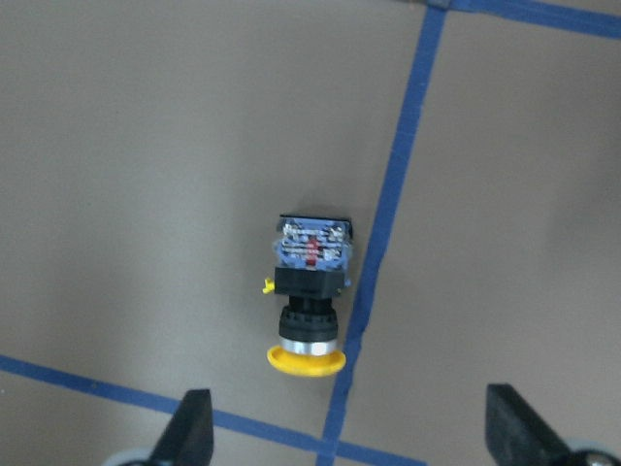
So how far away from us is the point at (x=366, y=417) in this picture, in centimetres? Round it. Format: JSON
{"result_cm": 24}
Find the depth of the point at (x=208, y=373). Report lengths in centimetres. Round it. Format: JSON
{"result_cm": 25}
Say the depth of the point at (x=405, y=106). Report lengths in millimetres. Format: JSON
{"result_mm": 216}
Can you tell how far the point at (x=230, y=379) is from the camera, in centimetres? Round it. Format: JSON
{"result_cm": 25}
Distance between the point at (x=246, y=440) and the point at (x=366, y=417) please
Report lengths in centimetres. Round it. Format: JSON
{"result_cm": 7}
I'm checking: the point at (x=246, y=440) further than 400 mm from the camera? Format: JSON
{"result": false}
